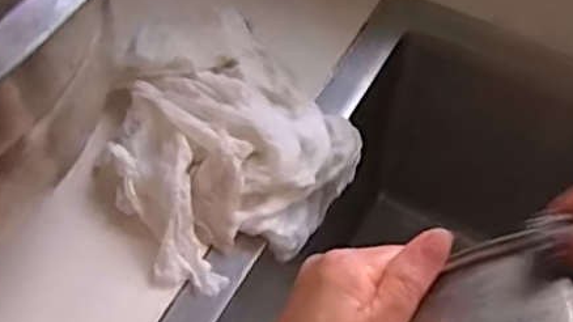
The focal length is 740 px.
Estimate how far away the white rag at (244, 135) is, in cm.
43.3
